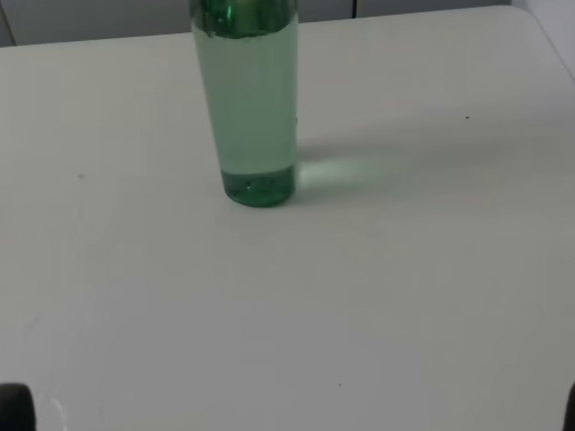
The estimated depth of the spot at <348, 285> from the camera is 47 cm.
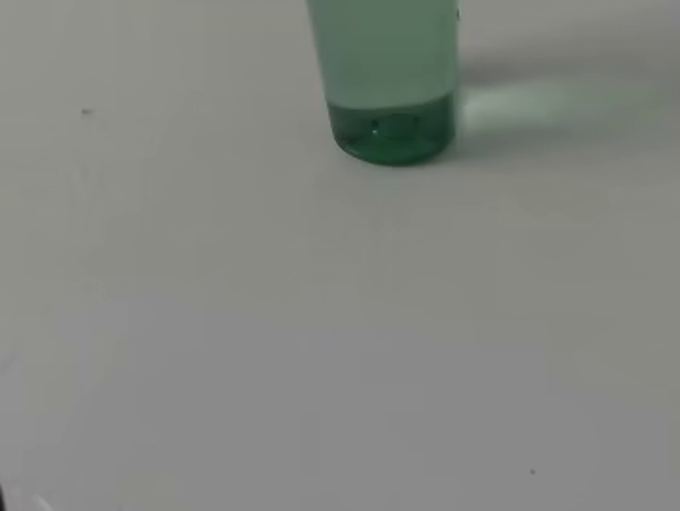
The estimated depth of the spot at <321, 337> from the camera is 46 cm.
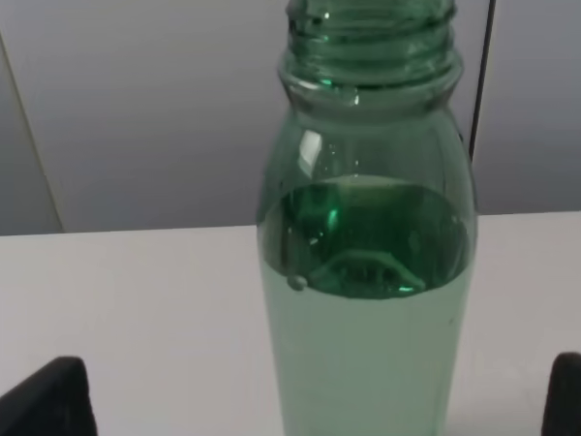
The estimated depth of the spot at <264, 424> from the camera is 32 cm.
